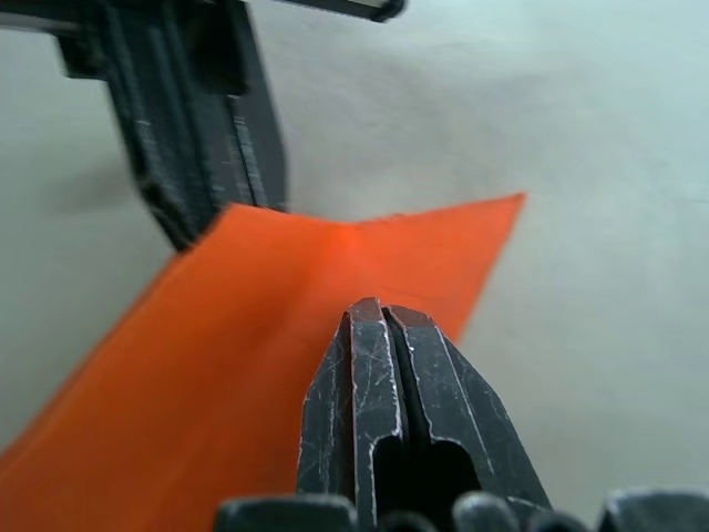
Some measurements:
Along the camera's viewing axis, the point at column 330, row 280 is 110 millimeters out.
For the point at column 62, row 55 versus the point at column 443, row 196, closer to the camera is the point at column 62, row 55.
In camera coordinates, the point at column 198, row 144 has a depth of 93 millimeters.
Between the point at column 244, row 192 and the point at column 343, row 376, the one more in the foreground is the point at column 343, row 376.
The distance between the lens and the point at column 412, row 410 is 63 millimeters.
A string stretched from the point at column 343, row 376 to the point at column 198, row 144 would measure 59 millimeters.
